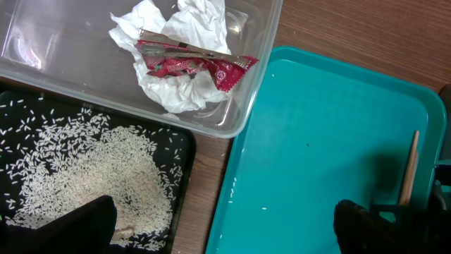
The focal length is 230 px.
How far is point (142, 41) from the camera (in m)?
0.243
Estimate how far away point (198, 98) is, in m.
0.280
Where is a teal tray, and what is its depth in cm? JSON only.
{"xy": [320, 154], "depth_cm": 33.2}
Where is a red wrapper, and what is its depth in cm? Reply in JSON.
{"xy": [174, 58], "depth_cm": 25.2}
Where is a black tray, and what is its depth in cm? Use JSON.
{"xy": [66, 105], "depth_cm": 29.4}
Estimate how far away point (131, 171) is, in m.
0.303
